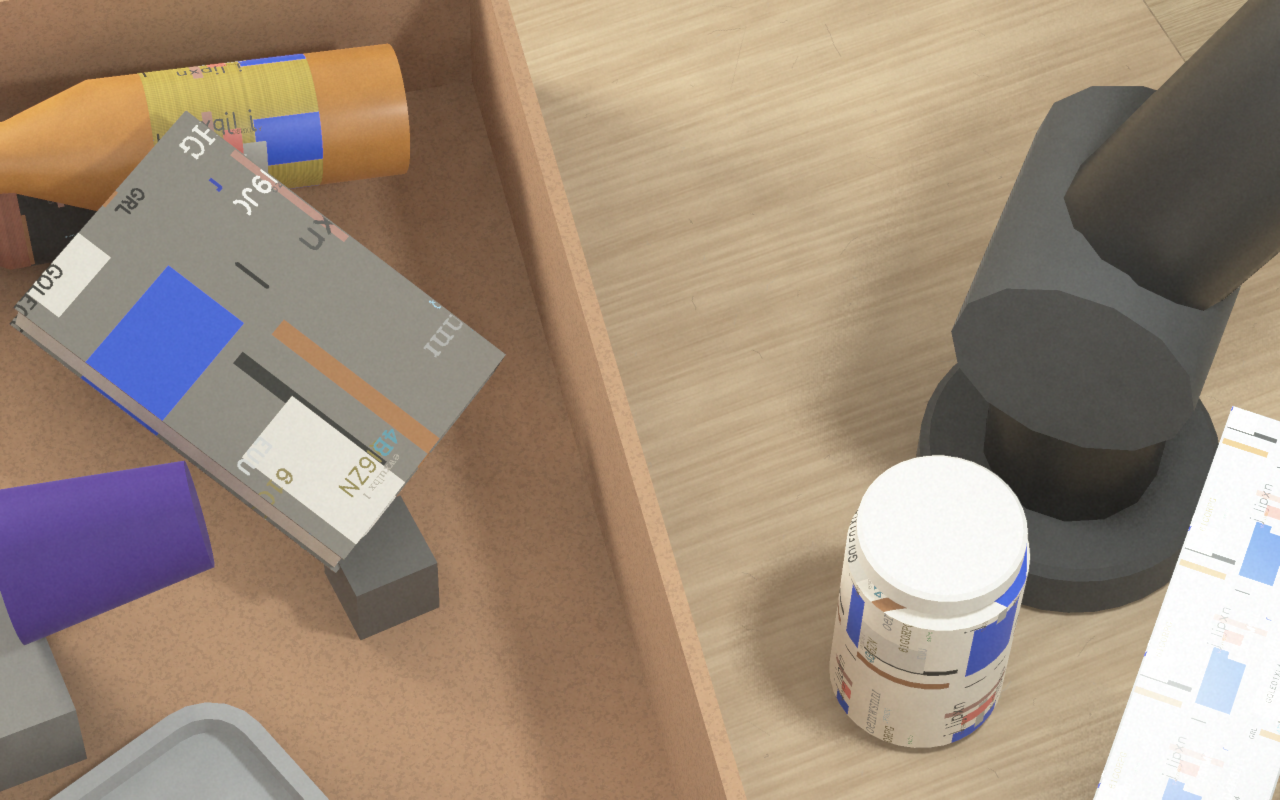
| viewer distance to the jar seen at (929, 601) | 1.4 m |
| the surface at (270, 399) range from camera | 1.5 m |
